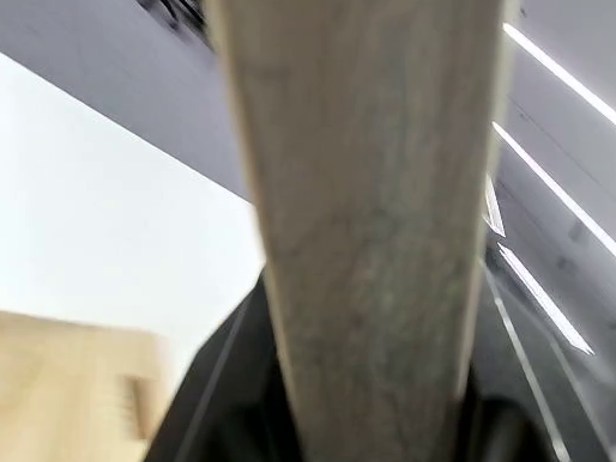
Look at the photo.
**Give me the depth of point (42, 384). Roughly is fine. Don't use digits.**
Twenty-two centimetres

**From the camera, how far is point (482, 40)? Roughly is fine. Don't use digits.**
Four centimetres

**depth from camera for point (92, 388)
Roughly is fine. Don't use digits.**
Twenty-four centimetres

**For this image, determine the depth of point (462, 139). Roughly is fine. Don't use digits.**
Four centimetres

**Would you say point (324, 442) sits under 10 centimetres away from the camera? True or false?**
True

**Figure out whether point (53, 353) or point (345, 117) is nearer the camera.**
Point (345, 117)

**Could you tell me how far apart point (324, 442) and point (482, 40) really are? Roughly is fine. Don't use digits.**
Six centimetres

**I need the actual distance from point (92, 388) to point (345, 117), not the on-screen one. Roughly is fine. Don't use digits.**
Twenty-six centimetres

